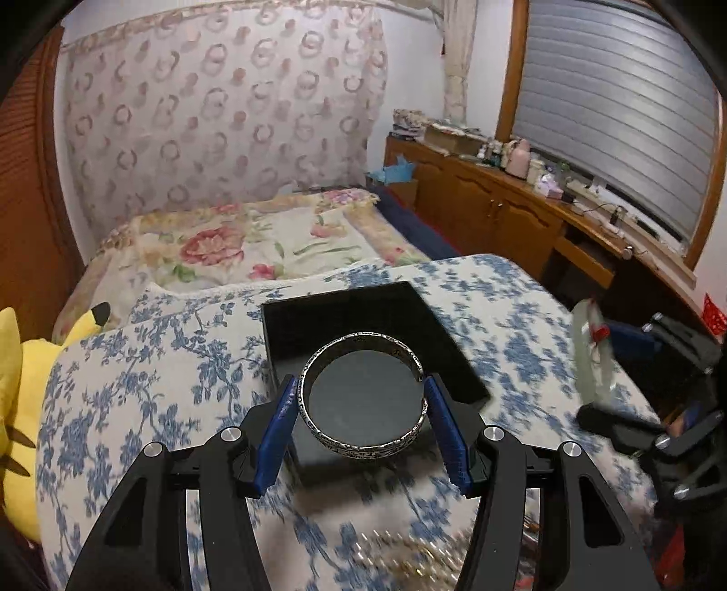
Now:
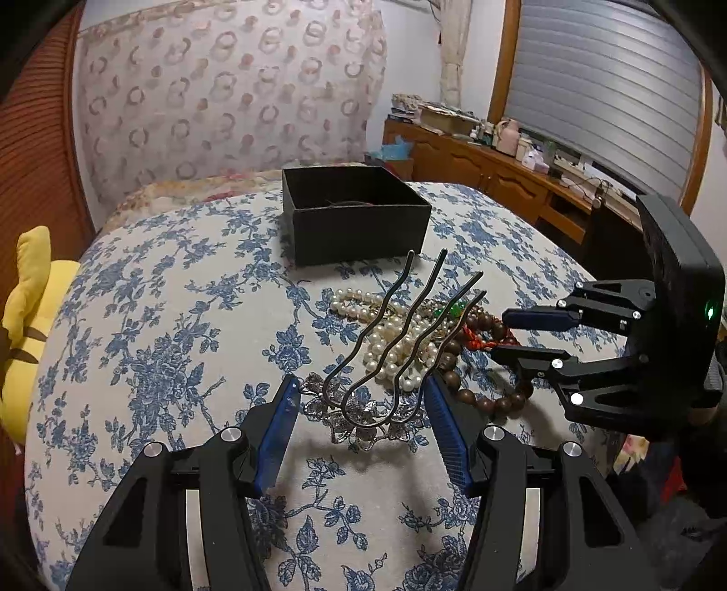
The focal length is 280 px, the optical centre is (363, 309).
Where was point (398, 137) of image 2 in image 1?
[400, 156]
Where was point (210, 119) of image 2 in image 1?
[201, 139]
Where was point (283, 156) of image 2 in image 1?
[280, 178]
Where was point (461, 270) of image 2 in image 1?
hidden
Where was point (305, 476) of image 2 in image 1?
out of view
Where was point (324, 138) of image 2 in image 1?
[322, 159]
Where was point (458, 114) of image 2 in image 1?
[465, 133]
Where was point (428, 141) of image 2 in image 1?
[433, 162]
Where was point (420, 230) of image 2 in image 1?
hidden
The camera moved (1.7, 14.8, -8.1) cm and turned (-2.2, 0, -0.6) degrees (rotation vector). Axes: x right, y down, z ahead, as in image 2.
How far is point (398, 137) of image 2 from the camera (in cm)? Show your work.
Same point in image 1: (400, 156)
Lens distortion: too large to triangulate
Depth by eye ≈ 189.5 cm
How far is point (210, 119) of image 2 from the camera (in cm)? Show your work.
Same point in image 1: (201, 139)
Lens distortion: too large to triangulate
Depth by eye ≈ 137.9 cm
